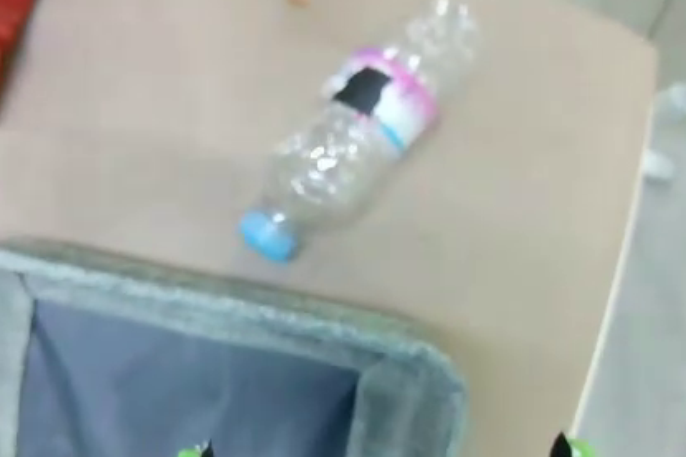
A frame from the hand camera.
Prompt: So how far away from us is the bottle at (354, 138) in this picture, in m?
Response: about 0.301 m

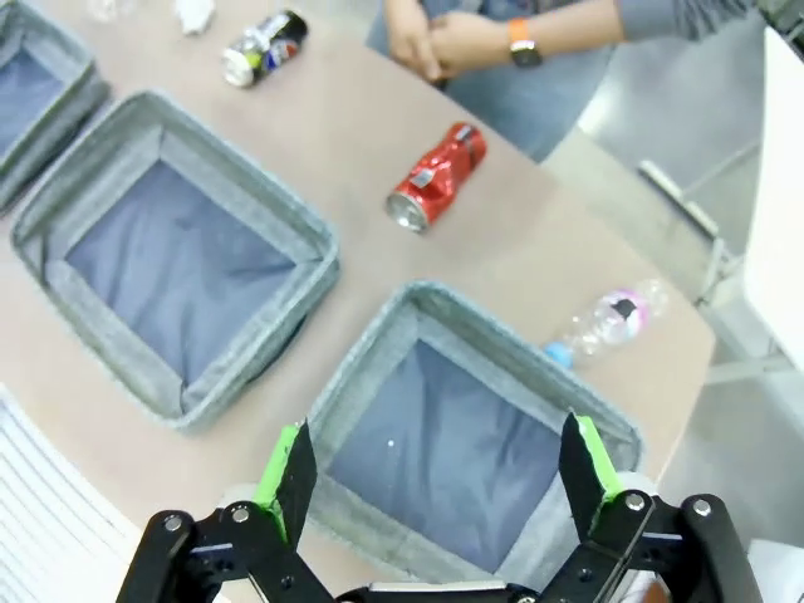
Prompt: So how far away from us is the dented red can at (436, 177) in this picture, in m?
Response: about 0.454 m

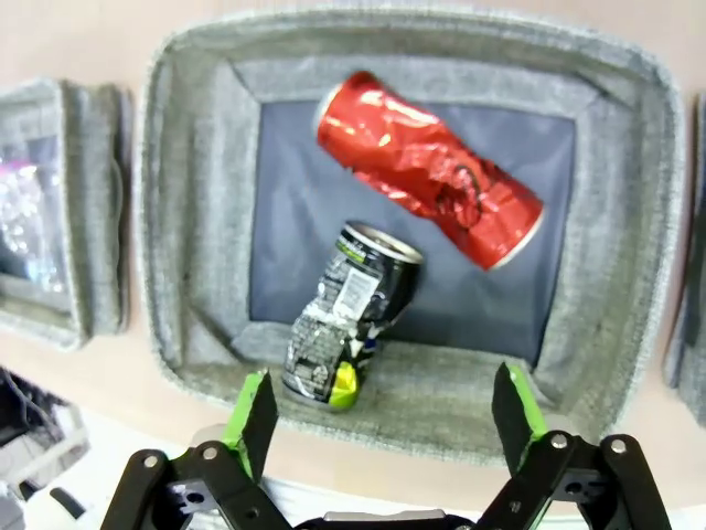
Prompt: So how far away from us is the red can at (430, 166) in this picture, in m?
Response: about 0.194 m

